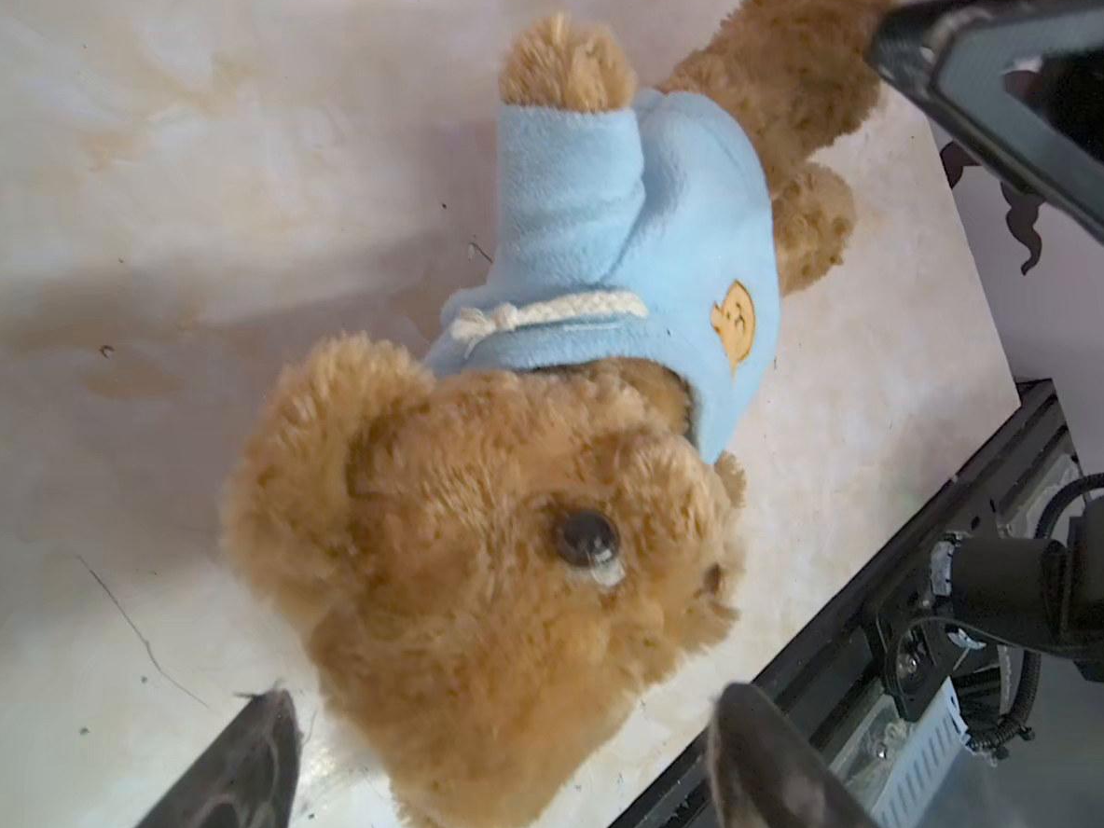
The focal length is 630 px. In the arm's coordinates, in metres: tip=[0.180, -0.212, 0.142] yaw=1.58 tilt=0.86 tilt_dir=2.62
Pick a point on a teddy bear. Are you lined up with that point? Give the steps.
Teddy bear: pixel (468, 563)
Where the gripper would land if lowered vertically: (378, 676)
Error right in the picture ≈ 0.016 m
Error up in the picture ≈ 0.022 m
Picture right, in the arm's axes = (cos(yaw), sin(yaw)) = (cos(1.58), sin(1.58)) = (-0.009, 1.000)
Picture up, in the arm's axes = (-sin(yaw), cos(yaw)) = (-1.000, -0.009)
Move = error right × picture right + error up × picture up = 0.016 × (-0.009, 1.000) + 0.022 × (-1.000, -0.009) = (-0.022, 0.016) m
Target = tip + move = (0.180, -0.212) + (-0.022, 0.016) = (0.158, -0.196) m
Length of the move = √((-0.022)² + 0.016²) = 0.027 m
Lined up (within 0.02 m)? 0.027 ≥ 0.02, so no
